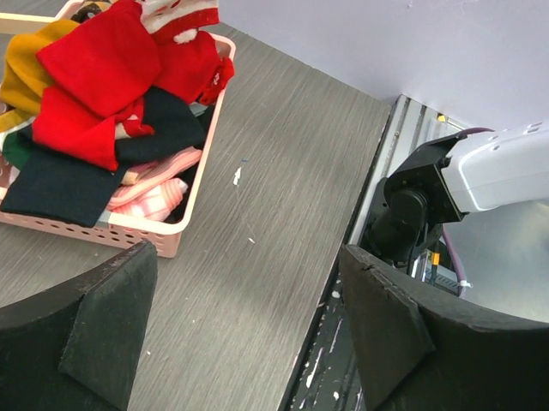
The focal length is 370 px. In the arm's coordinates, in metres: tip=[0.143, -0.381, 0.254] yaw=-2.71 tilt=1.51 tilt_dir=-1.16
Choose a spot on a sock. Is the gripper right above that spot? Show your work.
Sock: at (100, 63)
Where the gripper would land: (195, 376)
Gap right in the picture ≈ -0.120 m
Gap up in the picture ≈ 0.236 m
Picture right, in the arm's axes = (cos(yaw), sin(yaw)) = (cos(-2.71), sin(-2.71)) = (-0.908, -0.418)
Picture up, in the arm's axes = (-sin(yaw), cos(yaw)) = (0.418, -0.908)
Move = gap right × picture right + gap up × picture up = -0.120 × (-0.908, -0.418) + 0.236 × (0.418, -0.908) = (0.208, -0.164) m
New position = tip + move = (0.143, -0.381) + (0.208, -0.164) = (0.351, -0.545) m
Length of the move = √(0.208² + (-0.164)²) = 0.265 m
Lined up (within 0.02 m)? 0.265 ≥ 0.02, so no
